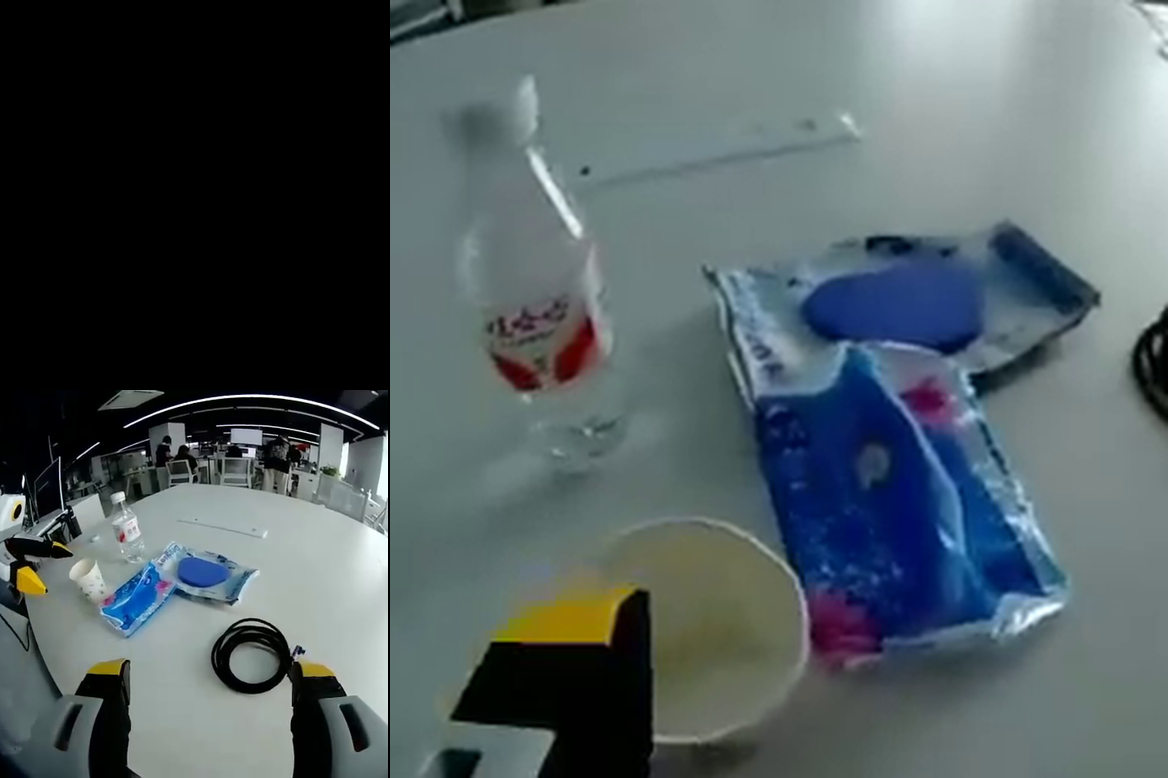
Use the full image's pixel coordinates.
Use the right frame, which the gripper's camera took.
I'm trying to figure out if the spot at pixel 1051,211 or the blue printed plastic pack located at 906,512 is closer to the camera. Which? The blue printed plastic pack located at 906,512
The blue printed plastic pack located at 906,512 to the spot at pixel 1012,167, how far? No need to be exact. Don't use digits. Thirty-six centimetres
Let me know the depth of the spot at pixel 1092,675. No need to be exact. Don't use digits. Twenty-two centimetres
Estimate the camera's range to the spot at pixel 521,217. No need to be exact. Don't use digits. Twenty centimetres
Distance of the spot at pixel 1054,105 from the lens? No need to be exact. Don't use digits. Fifty-eight centimetres
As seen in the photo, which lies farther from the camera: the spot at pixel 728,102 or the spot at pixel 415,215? The spot at pixel 728,102
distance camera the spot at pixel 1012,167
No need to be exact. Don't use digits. Forty-eight centimetres
